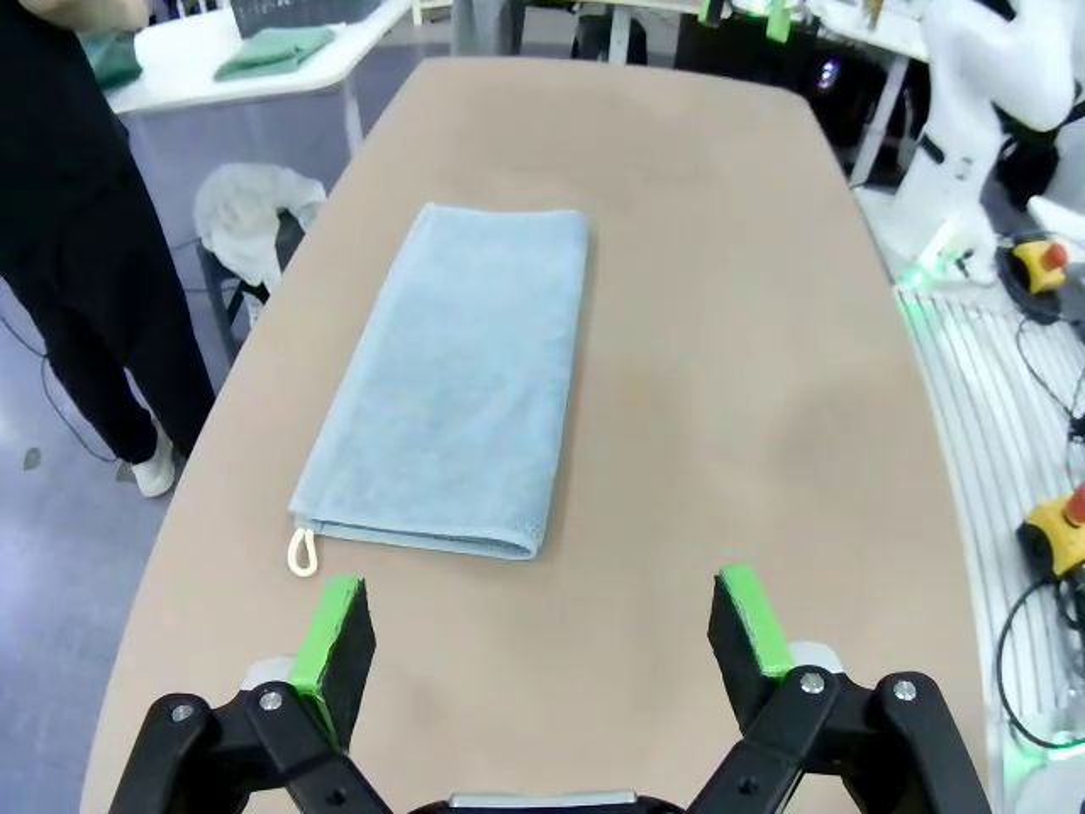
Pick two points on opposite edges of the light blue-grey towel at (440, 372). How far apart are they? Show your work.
Actual span ≈ 17.7 cm
Opposite edges: (351, 359), (569, 391)
Apparent span = √((569 - 351)² + (391 - 359)²) = 220 px
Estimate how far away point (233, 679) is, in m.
0.330
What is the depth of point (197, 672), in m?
0.330
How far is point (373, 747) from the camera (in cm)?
31.4
